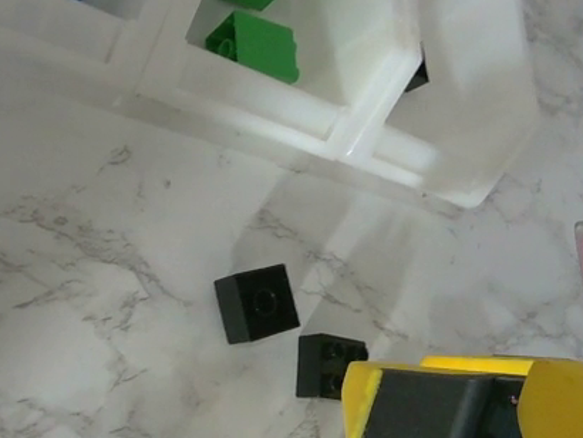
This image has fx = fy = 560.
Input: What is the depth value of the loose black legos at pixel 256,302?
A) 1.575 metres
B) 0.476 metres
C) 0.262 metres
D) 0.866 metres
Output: C
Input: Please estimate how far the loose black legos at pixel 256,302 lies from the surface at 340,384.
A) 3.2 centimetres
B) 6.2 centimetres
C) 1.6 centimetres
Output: B
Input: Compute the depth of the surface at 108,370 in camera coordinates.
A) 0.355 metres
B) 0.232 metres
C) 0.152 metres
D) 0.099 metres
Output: B
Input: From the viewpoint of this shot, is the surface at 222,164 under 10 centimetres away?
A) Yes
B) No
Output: B
